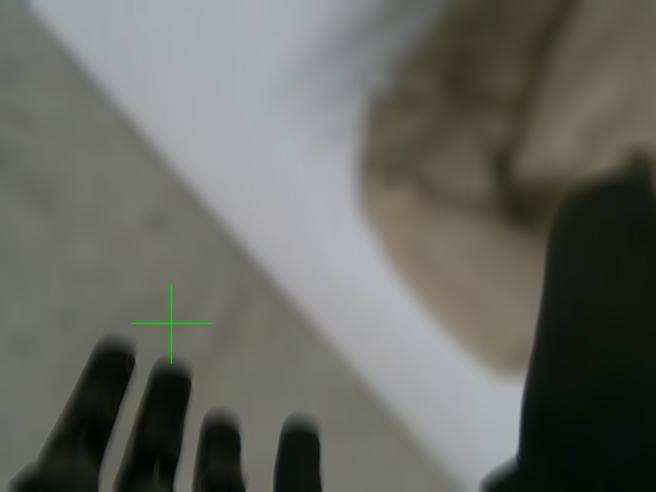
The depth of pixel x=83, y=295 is 62 centimetres.
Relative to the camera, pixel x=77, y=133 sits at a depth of 64 centimetres.
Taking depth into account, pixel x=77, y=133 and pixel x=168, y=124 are 12 centimetres apart.
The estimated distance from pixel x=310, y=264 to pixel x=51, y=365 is 34 centimetres.
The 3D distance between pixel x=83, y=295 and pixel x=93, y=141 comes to 20 centimetres.
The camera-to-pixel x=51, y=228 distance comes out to 61 centimetres.
